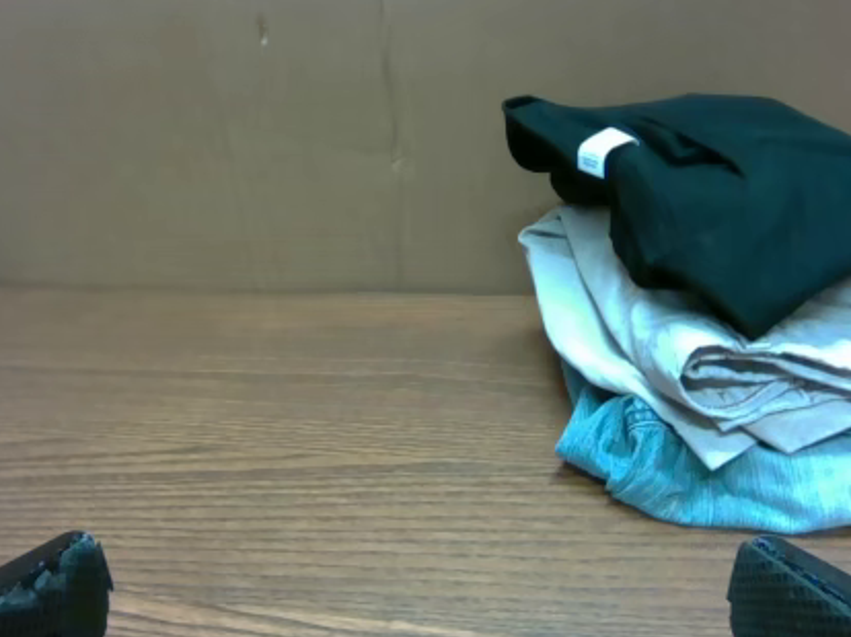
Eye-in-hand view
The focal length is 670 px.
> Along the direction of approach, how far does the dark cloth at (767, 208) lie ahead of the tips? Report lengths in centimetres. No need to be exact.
27
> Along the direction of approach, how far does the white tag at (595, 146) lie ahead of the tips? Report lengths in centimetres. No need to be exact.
32
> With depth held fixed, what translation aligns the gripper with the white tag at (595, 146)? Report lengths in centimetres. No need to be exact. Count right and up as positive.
10, 1
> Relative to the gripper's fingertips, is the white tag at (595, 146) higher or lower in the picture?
higher
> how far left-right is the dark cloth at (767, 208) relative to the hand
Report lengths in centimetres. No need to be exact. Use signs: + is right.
18
